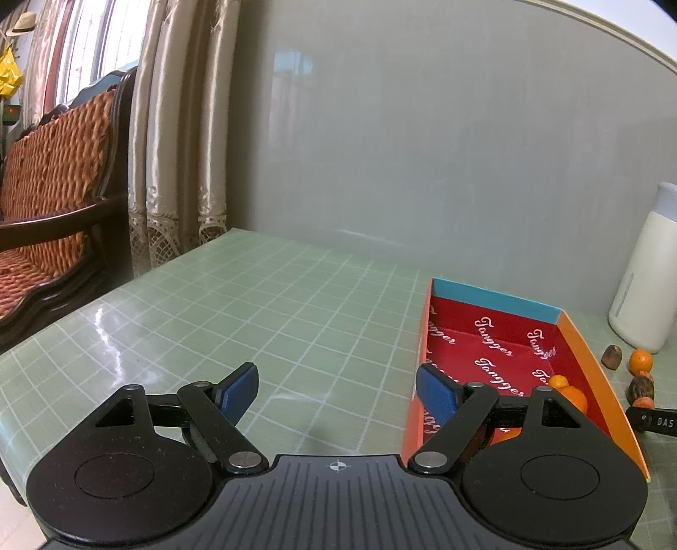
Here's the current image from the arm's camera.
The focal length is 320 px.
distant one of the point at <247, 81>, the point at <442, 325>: The point at <247, 81>.
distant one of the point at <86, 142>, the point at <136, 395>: The point at <86, 142>.
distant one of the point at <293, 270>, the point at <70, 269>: The point at <70, 269>.
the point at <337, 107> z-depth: 0.501 m.
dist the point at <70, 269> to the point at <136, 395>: 0.716 m.
